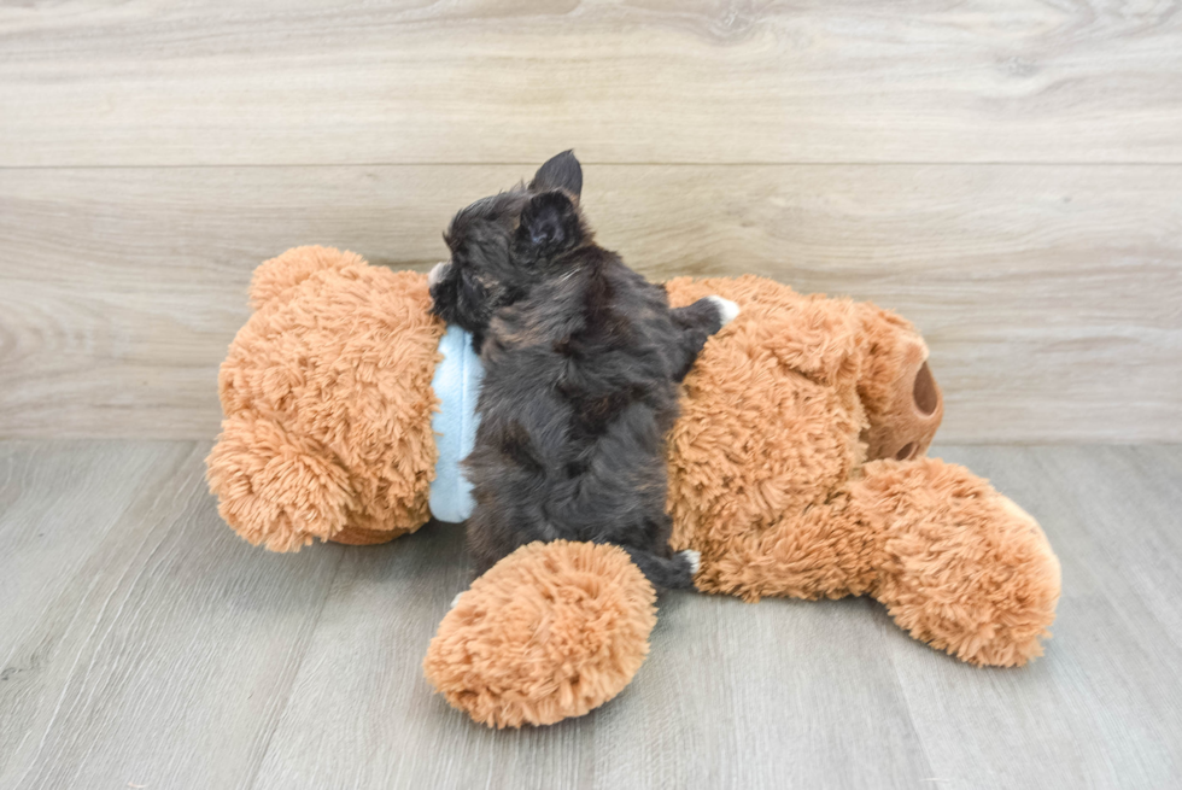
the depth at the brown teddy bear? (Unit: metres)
0.60
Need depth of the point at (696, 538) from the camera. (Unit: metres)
0.62
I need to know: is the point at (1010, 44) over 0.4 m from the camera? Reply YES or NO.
YES.
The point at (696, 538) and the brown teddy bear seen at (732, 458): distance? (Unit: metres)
0.05
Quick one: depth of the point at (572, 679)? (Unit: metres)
0.52
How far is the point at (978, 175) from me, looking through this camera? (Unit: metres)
0.70
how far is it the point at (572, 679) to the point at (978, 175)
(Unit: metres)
0.42
